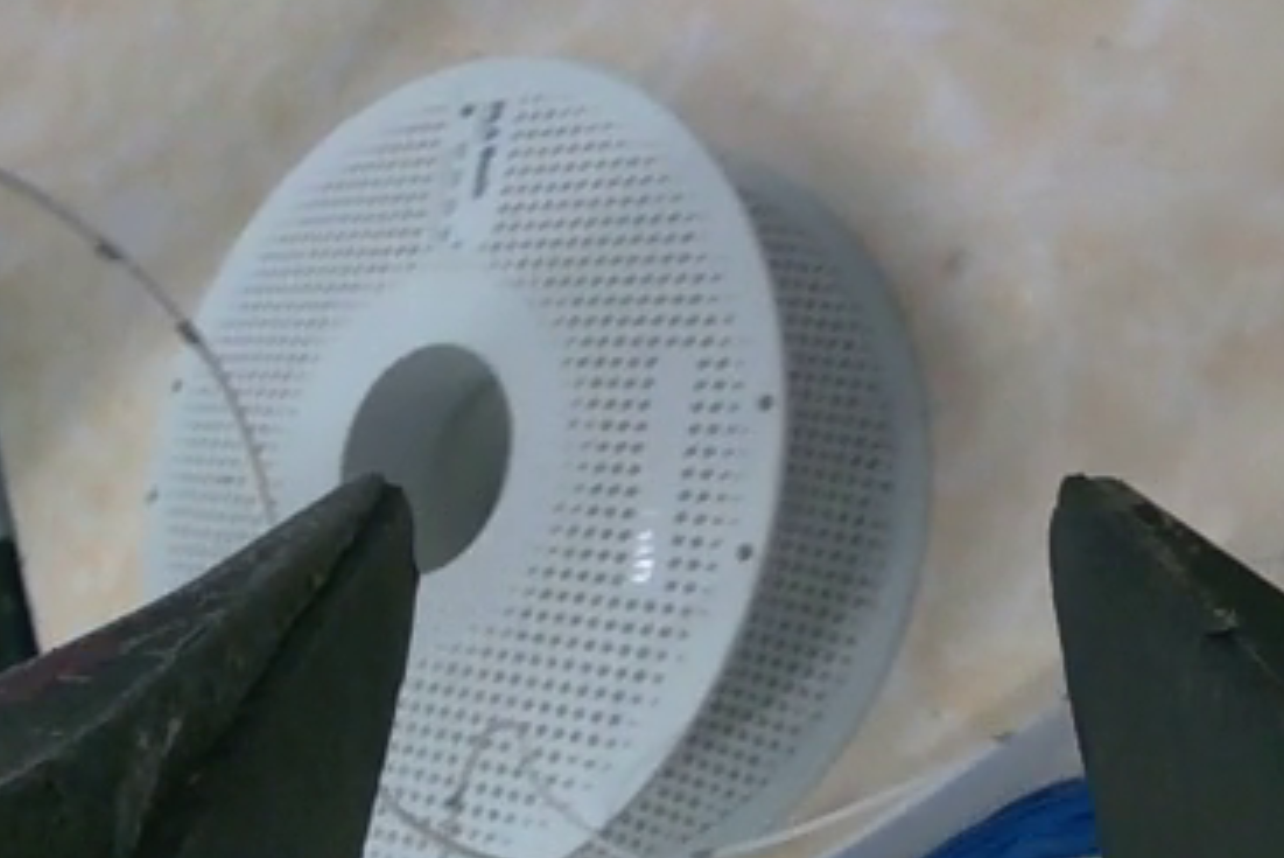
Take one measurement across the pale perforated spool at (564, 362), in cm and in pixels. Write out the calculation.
Real span ≈ 19.8 cm
Edges: (448, 71), (752, 828)
Span in the image = √((752 − 448)² + (828 − 71)²) = 816 px
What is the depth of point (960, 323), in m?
0.362
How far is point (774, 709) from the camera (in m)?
0.337
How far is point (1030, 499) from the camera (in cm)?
34.1
